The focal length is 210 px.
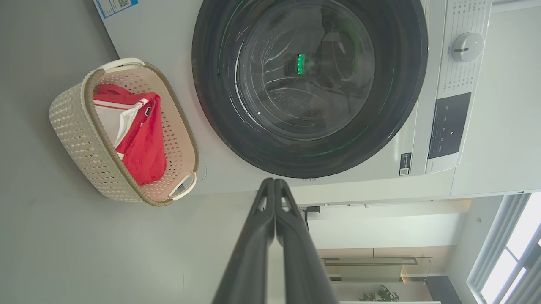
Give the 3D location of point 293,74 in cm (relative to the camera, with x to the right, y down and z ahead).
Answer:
(5.2, -21.1, 49.4)

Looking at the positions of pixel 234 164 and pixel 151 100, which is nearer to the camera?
pixel 151 100

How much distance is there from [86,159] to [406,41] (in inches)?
25.00

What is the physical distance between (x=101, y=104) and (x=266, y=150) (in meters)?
0.34

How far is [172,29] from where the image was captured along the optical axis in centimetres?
44.2

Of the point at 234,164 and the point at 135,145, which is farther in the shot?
the point at 234,164

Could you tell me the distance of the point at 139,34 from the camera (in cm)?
45.0

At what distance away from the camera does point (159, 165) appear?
18.65 inches

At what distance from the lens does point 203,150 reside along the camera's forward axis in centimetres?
57.4

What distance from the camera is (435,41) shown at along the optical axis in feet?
1.29

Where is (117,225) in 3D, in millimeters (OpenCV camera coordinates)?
(-382, 158, 496)

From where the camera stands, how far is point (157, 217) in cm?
63.9

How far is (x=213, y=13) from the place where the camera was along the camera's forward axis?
40.1 cm

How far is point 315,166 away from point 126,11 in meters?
0.55

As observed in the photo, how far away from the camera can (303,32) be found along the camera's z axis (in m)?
0.45

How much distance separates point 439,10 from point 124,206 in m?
0.82

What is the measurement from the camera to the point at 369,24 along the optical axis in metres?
0.40

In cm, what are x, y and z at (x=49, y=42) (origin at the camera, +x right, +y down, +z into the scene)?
(-40.0, -21.6, 34.0)

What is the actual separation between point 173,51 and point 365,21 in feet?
1.38

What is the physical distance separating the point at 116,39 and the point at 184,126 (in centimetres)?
24.8
